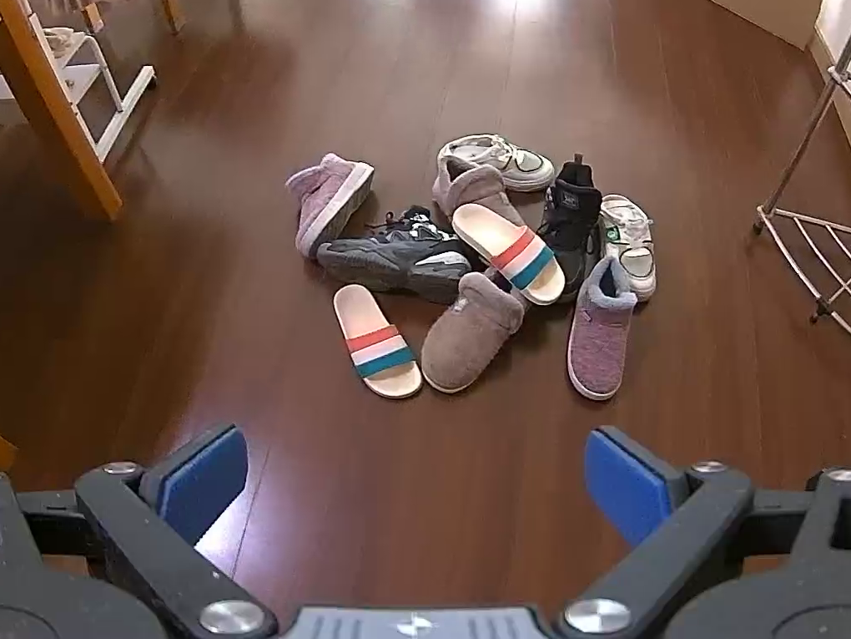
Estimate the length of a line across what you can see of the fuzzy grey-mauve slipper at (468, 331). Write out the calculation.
True span ≈ 11.4 cm
Endpoints: (441, 315), (498, 350)
Span in pixels = sqrt((498 - 441)^2 + (350 - 315)^2) = 67 px
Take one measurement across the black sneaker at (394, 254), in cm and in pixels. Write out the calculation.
True span ≈ 15.1 cm
Endpoints: (388, 290), (403, 213)
Span in pixels = sqrt((403 - 388)^2 + (290 - 213)^2) = 78 px
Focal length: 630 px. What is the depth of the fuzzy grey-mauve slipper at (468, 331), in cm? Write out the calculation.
Distance from the camera = focal length * true span / span in pixels = 630 * 11.4 / 67 = 107.2 cm
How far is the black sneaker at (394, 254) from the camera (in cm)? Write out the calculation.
Distance from the camera = focal length * true span / span in pixels = 630 * 15.1 / 78 = 122.0 cm
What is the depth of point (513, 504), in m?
0.955
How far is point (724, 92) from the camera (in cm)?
149.1
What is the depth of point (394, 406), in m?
1.053
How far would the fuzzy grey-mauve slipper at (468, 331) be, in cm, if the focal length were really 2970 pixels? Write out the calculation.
Distance from the camera = focal length * true span / span in pixels = 2970 * 11.4 / 67 = 505.3 cm
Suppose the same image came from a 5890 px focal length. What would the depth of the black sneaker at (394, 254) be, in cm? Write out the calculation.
Distance from the camera = focal length * true span / span in pixels = 5890 * 15.1 / 78 = 1140.2 cm
